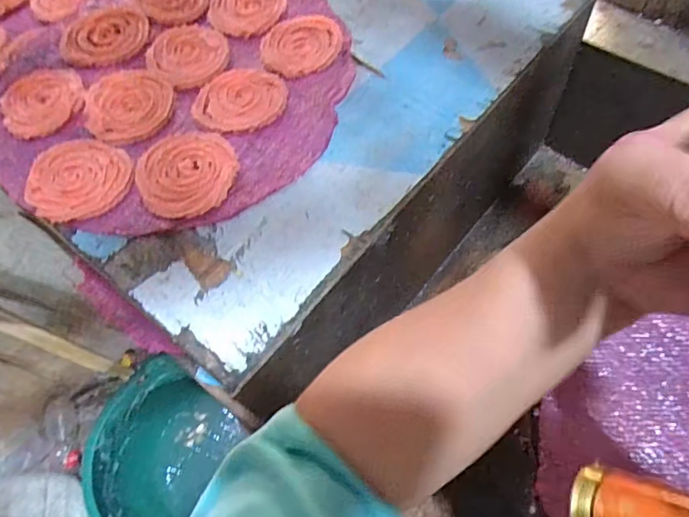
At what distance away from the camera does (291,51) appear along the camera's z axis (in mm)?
484

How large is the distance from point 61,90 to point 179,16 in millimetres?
137

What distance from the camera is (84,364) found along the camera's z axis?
1.210m

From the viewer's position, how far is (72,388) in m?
1.321

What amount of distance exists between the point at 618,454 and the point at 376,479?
19.3 centimetres

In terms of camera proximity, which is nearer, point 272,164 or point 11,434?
point 272,164

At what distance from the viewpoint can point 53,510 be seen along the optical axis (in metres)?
1.218

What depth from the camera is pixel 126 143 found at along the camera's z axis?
44.6 centimetres

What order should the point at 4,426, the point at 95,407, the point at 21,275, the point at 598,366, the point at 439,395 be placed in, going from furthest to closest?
the point at 95,407
the point at 4,426
the point at 21,275
the point at 598,366
the point at 439,395

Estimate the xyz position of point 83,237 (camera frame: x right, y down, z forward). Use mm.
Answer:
(-208, -17, 408)

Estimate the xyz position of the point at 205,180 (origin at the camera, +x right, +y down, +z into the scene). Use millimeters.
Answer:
(-114, -65, 417)

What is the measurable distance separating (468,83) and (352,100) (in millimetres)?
108

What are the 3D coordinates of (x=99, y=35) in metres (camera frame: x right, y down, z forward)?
(-0.242, -0.221, 0.501)

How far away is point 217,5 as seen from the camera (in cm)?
52.2

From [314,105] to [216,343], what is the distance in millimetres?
231

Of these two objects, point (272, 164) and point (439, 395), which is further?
point (272, 164)

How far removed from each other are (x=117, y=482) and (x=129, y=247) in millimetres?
1028

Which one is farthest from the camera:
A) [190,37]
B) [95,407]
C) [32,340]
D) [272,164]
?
[95,407]

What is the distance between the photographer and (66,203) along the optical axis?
417 millimetres

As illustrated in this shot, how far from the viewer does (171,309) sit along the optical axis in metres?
0.375

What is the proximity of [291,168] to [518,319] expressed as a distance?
272mm

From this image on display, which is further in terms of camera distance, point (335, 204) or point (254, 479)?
point (335, 204)

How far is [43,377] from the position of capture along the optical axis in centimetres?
119.8
